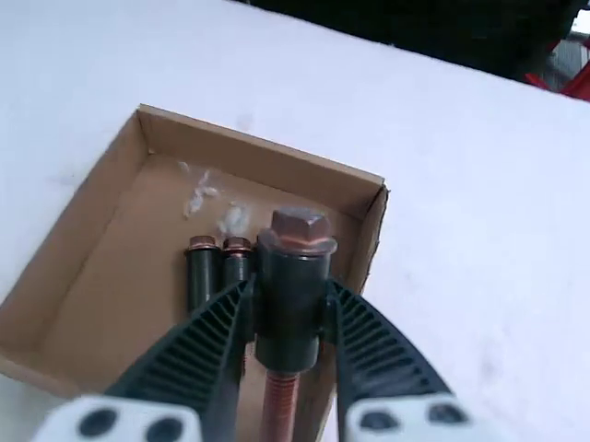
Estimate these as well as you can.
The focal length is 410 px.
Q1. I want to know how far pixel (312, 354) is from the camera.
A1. roughly 12.7 cm

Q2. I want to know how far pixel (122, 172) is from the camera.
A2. roughly 25.5 cm

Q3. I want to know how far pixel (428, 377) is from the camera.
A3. roughly 8.6 cm

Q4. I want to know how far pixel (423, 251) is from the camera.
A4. roughly 27.6 cm

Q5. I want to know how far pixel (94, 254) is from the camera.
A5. roughly 25.1 cm

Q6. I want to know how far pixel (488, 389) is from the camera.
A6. roughly 23.8 cm

